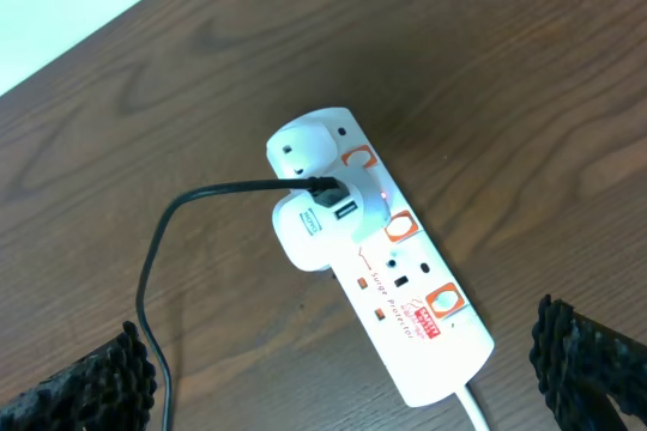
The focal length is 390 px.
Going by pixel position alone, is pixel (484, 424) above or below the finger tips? below
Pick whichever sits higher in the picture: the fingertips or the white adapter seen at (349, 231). the white adapter seen at (349, 231)
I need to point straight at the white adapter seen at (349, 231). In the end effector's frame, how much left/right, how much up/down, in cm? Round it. right 1 and down 3
